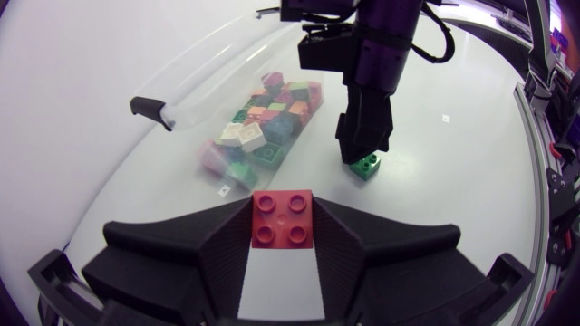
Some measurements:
Q: Find the distance between the red duplo brick at (283, 218) and the camera. A rough figure will do.
A: Approximately 0.10 m.
Q: how far away is the black clip at (149, 108) from the camera in this shot
A rough figure will do.
A: Approximately 0.16 m.
Q: How far apart are the black clip at (149, 108) and the spot at (309, 116) in real space, point to point? A rough figure will do.
A: Approximately 0.25 m.
Q: How far does the spot at (226, 109) lie from the point of view of this shot? A rough figure will do.
A: Approximately 0.18 m.
Q: What's the z-distance of the spot at (181, 201) from the camera? A rough figure will do.
A: Approximately 0.31 m.
Q: How far is the red duplo brick at (283, 218) located from the spot at (322, 191)? A rough figure will do.
A: Approximately 0.18 m.
Q: Would the spot at (167, 179) be more than 0.2 m from the camera in this shot? True or false?
A: True.
Q: how far apart the spot at (293, 14) and the spot at (226, 109)
A rough figure will do.
A: Approximately 0.10 m.
